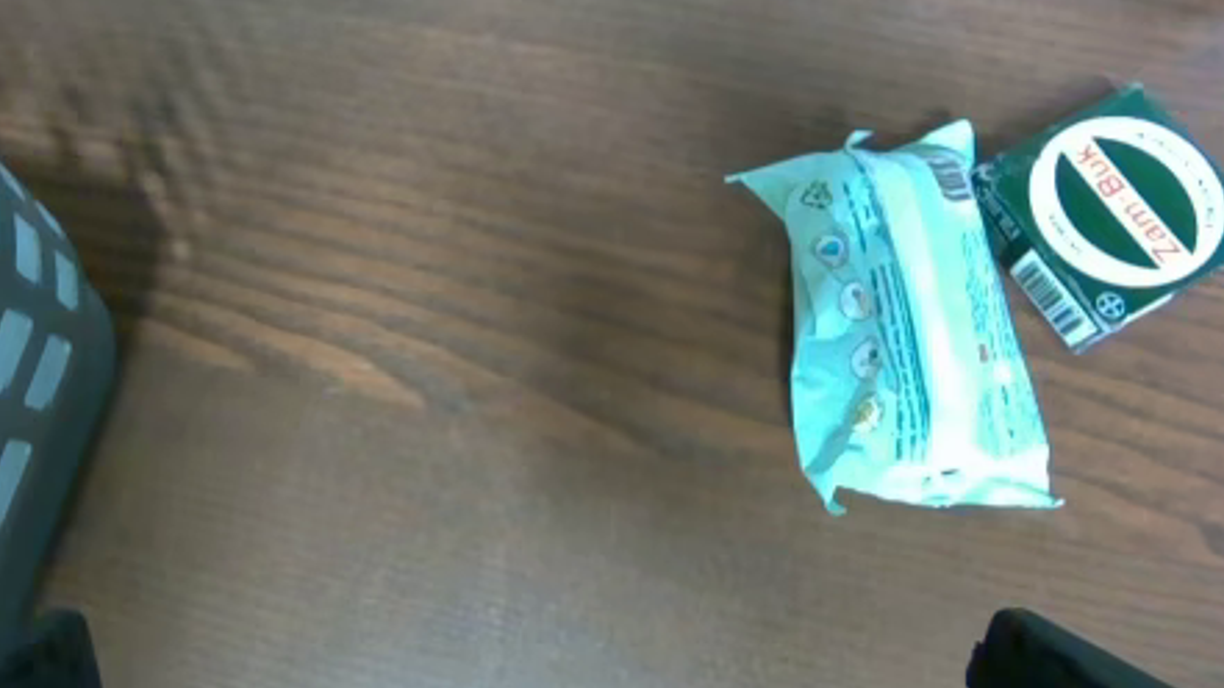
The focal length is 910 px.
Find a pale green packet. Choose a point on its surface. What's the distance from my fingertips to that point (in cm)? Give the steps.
Where the fingertips would meet: at (520, 665), depth ≈ 9.5 cm
Pale green packet: at (920, 431), depth ≈ 24.8 cm
Ahead = object depth − fingertip depth = 24.8 − 9.5 = 15.3 cm
Right of the fingertips ≈ 10.8 cm
Down from the fingertips ≈ -1.0 cm
Distance = √(ahead² + right² + down²) = √(15.3² + 10.8² + (-1.0)²) = 18.8 cm
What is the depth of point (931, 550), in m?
0.27
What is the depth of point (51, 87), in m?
0.35
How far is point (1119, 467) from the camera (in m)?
0.27
